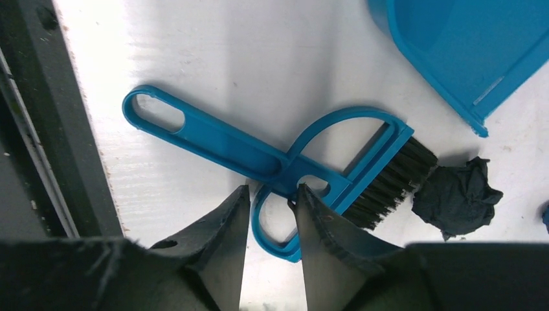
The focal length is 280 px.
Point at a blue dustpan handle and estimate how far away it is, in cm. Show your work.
Location: (206, 136)
Endpoints: (125, 97), (278, 173)
Apparent size = √((278 − 125)² + (173 − 97)²) = 171 px
Physical size ≈ 7.9 cm
Distance from the camera = focal length × physical size ÷ apparent size = 280 × 7.9 ÷ 171 = 12.9 cm
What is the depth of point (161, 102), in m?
0.121
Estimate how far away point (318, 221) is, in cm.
9.2
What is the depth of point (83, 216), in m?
0.150
